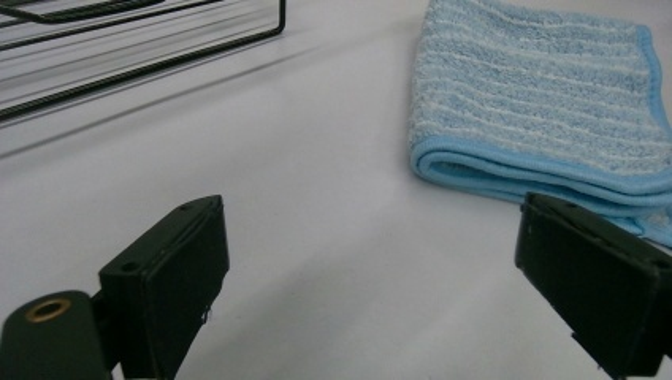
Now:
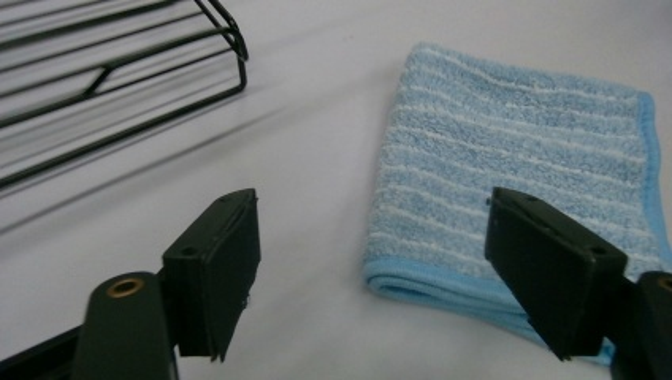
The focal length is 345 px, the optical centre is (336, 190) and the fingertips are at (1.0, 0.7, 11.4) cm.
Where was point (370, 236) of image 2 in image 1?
[416, 126]
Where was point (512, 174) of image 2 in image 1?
[533, 87]
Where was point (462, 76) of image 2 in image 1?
[480, 14]
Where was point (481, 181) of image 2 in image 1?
[506, 91]
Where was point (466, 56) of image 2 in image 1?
out of view
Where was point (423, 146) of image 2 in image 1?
[452, 65]
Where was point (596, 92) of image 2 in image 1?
[599, 25]
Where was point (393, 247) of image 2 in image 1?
[439, 129]
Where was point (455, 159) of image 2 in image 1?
[481, 75]
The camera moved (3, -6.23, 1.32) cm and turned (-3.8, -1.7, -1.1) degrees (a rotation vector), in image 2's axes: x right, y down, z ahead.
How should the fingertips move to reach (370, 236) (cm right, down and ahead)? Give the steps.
Match in image 1: (416, 126)
Lens distortion: small
Without the rotation = (416, 126) rotated by (3.8, 1.7, 1.1) degrees = (430, 103)
Disparity in y = 103 - 236 = -133 px
Pixels from centre = 103 - 190 = -87 px
Depth = (focal length · move down - pixels from centre · move ahead) / disparity = (345 · (-6.23) - (-87) · 1.32) / (-133) = (-2149.35 - (-114.84)) / (-133) = -2034.51 / (-133) = 15.3 cm
Right of the camera = (x - centre x) · depth / focal length = (370 - 336) · 15.3 / 345 = 1.5 cm
Down from the camera = (y - centre y) · depth / focal length = (236 - 190) · 15.3 / 345 = 2.0 cm
From the fingertips = (right, down, depth) - fingertips = (1.5, 2.0, 15.3) - (1.0, 0.7, 11.4) = (0.5, 1.3, 3.9) cm
Would closing now pinch that exact spot? no
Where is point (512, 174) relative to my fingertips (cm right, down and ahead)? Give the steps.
Match in image 1: (533, 87)
Lens distortion: small
Without the rotation = (533, 87) rotated by (3.8, 1.7, 1.1) degrees = (554, 64)
Disparity in y = 64 - 174 = -110 px
Pixels from centre = 64 - 190 = -126 px
Depth = (focal length · move down - pixels from centre · move ahead) / disparity = (345 · (-6.23) - (-126) · 1.32) / (-110) = (-2149.35 - (-166.32)) / (-110) = -1983.03 / (-110) = 18.0 cm
Right of the camera = (x - centre x) · depth / focal length = (512 - 336) · 18.0 / 345 = 9.2 cm
Down from the camera = (y - centre y) · depth / focal length = (174 - 190) · 18.0 / 345 = -0.8 cm
From the fingertips = (right, down, depth) - fingertips = (9.2, -0.8, 18.0) - (1.0, 0.7, 11.4) = (8.2, -1.5, 6.6) cm
Would closing now pinch that exact spot? no
